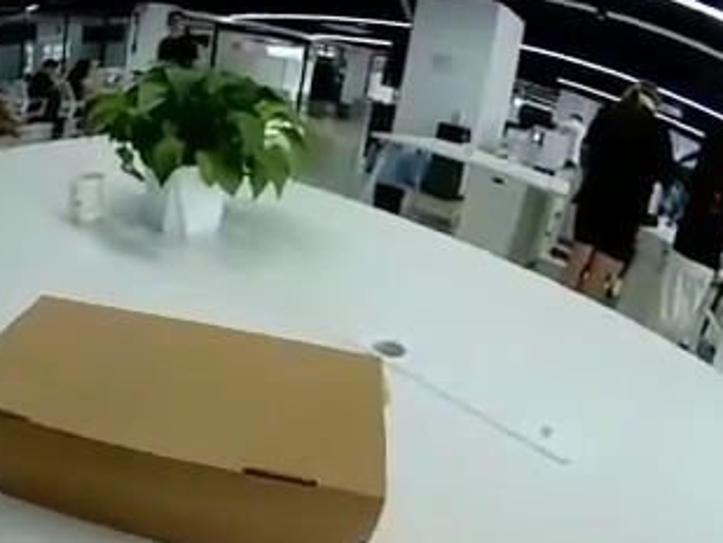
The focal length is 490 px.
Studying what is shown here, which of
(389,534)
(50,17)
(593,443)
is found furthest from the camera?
(50,17)

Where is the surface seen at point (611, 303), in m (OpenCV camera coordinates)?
(1.544, 0.138, 2.769)

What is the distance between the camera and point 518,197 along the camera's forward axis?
3.15 meters

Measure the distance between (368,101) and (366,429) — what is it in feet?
19.71

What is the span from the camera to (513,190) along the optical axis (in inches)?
124.46

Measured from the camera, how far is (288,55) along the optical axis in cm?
609.1

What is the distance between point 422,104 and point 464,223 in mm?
2744

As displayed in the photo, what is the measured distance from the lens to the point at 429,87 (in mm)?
5531

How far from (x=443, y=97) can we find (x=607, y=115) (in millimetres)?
3227

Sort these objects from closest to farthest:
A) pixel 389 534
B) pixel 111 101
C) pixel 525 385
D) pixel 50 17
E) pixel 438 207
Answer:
pixel 389 534 < pixel 525 385 < pixel 111 101 < pixel 438 207 < pixel 50 17

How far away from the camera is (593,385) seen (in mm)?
641

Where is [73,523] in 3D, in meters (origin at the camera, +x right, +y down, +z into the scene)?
(-0.195, 0.170, 0.265)

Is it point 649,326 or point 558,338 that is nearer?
point 558,338

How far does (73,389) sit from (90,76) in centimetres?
627.7

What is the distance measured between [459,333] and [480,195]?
275.5 centimetres

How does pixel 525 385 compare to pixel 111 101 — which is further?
pixel 111 101

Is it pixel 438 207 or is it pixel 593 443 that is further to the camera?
pixel 438 207

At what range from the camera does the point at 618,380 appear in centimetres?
67.6

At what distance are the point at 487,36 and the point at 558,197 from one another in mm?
2785

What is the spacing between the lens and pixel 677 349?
87.8cm

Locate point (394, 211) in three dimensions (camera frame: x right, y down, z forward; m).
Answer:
(0.298, -0.533, 4.400)

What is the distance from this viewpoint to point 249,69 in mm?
6097

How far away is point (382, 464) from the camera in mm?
275
